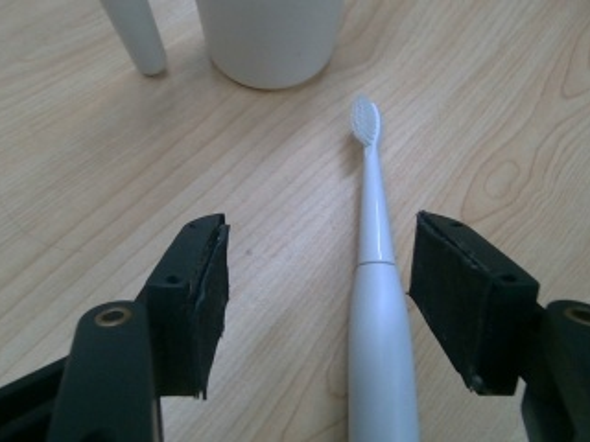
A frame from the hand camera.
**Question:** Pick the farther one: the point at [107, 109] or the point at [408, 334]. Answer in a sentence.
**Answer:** Measured from the camera, the farther of the point at [107, 109] and the point at [408, 334] is the point at [107, 109].

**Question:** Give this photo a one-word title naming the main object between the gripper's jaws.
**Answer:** Toothbrush

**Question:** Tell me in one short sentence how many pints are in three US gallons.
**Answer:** There are 24 US pints in three US gallons.

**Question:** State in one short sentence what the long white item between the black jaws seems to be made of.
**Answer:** It seems to be made of smooth plastic.

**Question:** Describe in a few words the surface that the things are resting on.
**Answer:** A pale wood-grain surface

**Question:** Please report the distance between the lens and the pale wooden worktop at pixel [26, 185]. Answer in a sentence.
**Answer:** From the viewpoint of this photo, the pale wooden worktop at pixel [26, 185] is 18.6 centimetres away.

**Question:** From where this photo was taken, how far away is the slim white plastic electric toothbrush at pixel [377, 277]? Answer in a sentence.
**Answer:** The slim white plastic electric toothbrush at pixel [377, 277] is at a depth of 15.8 centimetres.

